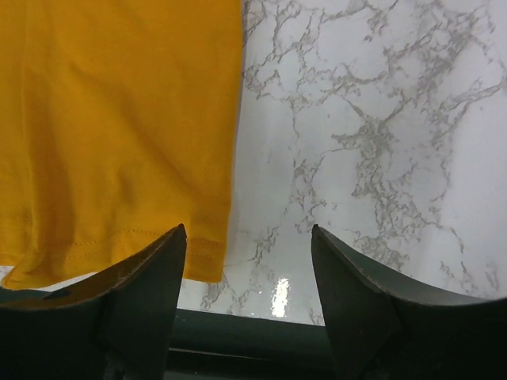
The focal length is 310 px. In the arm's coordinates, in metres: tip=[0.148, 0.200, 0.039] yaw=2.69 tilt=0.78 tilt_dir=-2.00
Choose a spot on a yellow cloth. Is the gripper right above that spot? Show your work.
Yellow cloth: pixel (120, 89)
Where the gripper would land: (249, 222)
Offset right in the image: about -0.067 m
Offset up in the image: about 0.073 m
Image right, in the arm's axes = (cos(yaw), sin(yaw)) = (cos(2.69), sin(2.69)) = (-0.900, 0.436)
Image up, in the arm's axes = (-sin(yaw), cos(yaw)) = (-0.436, -0.900)
Move = offset right * image right + offset up * image up = -0.067 * (-0.900, 0.436) + 0.073 * (-0.436, -0.900) = (0.028, -0.095) m
Goal = tip + move = (0.148, 0.200) + (0.028, -0.095) = (0.176, 0.105) m
Length of the move = sqrt(0.028^2 + (-0.095)^2) = 0.099 m
Lined up (within 0.02 m)? 0.099 >= 0.02, so no
